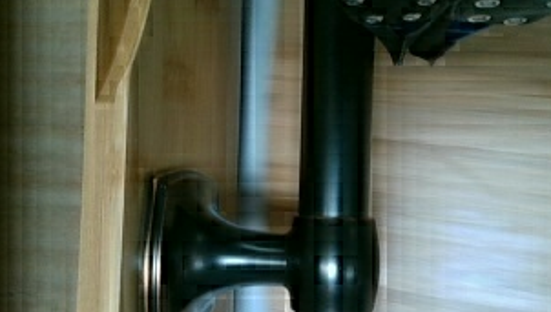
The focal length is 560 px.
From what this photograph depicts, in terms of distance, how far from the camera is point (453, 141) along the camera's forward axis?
0.222m

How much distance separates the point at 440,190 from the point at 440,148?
0.055ft

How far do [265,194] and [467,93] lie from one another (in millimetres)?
92

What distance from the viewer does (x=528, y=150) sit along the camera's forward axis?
0.214m

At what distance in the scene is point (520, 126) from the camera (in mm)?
215

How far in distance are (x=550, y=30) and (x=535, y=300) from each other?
0.341ft

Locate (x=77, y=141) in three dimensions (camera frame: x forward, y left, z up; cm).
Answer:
(25.7, 8.8, 0.7)

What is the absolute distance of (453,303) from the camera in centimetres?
21.9

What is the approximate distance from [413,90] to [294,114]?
49 mm

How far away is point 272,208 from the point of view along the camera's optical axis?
236mm

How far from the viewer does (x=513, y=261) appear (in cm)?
21.4

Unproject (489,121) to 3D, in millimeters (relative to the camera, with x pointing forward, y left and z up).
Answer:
(218, -84, 14)

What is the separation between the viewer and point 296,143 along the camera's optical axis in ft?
0.768

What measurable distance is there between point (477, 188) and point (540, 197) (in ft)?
0.077

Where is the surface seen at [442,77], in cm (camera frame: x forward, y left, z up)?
(22.4, -6.7, 3.2)

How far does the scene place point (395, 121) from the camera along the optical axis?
0.228 meters

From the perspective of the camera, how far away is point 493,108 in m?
0.218

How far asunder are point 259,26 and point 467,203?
0.112m
